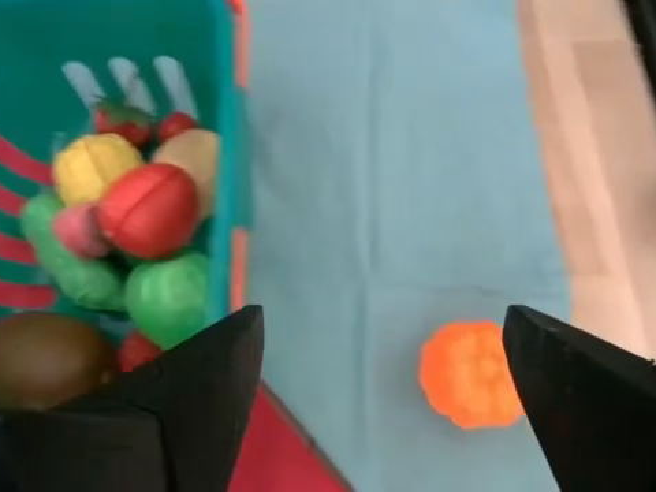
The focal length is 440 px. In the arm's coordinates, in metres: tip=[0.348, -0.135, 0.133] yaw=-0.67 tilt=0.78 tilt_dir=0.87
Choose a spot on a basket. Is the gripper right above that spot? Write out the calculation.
Basket: at (6, 63)
Going straight down, the gripper lands at: (346, 394)
Error right in the picture ≈ -0.186 m
Error up in the picture ≈ 0.164 m
Picture right, in the arm's axes = (cos(yaw), sin(yaw)) = (cos(-0.67), sin(-0.67)) = (0.784, -0.621)
Picture up, in the arm's axes = (-sin(yaw), cos(yaw)) = (0.621, 0.784)
Move = error right × picture right + error up × picture up = -0.186 × (0.784, -0.621) + 0.164 × (0.621, 0.784) = (-0.044, 0.244) m
New position = tip + move = (0.348, -0.135) + (-0.044, 0.244) = (0.304, 0.109) m
Length of the move = √((-0.044)² + 0.244²) = 0.248 m
Lined up (within 0.02 m)? 0.248 ≥ 0.02, so no
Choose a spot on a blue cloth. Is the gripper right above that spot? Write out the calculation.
Blue cloth: at (403, 239)
Going straight down, the gripper lands at: (346, 394)
Error right in the picture ≈ 0.036 m
Error up in the picture ≈ 0.088 m
Picture right, in the arm's axes = (cos(yaw), sin(yaw)) = (cos(-0.67), sin(-0.67)) = (0.784, -0.621)
Picture up, in the arm's axes = (-sin(yaw), cos(yaw)) = (0.621, 0.784)
Move = error right × picture right + error up × picture up = 0.036 × (0.784, -0.621) + 0.088 × (0.621, 0.784) = (0.083, 0.047) m
New position = tip + move = (0.348, -0.135) + (0.083, 0.047) = (0.431, -0.088) m
Length of the move = √(0.083² + 0.047²) = 0.095 m
Lined up (within 0.02 m)? 0.095 ≥ 0.02, so no
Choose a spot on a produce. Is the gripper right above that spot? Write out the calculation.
Produce: at (148, 205)
Going straight down, the gripper lands at: (346, 394)
Error right in the picture ≈ -0.093 m
Error up in the picture ≈ 0.076 m
Picture right, in the arm's axes = (cos(yaw), sin(yaw)) = (cos(-0.67), sin(-0.67)) = (0.784, -0.621)
Picture up, in the arm's axes = (-sin(yaw), cos(yaw)) = (0.621, 0.784)
Move = error right × picture right + error up × picture up = -0.093 × (0.784, -0.621) + 0.076 × (0.621, 0.784) = (-0.026, 0.117) m
New position = tip + move = (0.348, -0.135) + (-0.026, 0.117) = (0.322, -0.018) m
Length of the move = √((-0.026)² + 0.117²) = 0.120 m
Lined up (within 0.02 m)? 0.120 ≥ 0.02, so no
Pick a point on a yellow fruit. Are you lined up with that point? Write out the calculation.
Yellow fruit: at (100, 157)
Going straight down, the gripper lands at: (346, 394)
Error right in the picture ≈ -0.132 m
Error up in the picture ≈ 0.115 m
Picture right, in the arm's axes = (cos(yaw), sin(yaw)) = (cos(-0.67), sin(-0.67)) = (0.784, -0.621)
Picture up, in the arm's axes = (-sin(yaw), cos(yaw)) = (0.621, 0.784)
Move = error right × picture right + error up × picture up = -0.132 × (0.784, -0.621) + 0.115 × (0.621, 0.784) = (-0.032, 0.172) m
New position = tip + move = (0.348, -0.135) + (-0.032, 0.172) = (0.316, 0.037) m
Length of the move = √((-0.032)² + 0.172²) = 0.175 m
Lined up (within 0.02 m)? 0.175 ≥ 0.02, so no
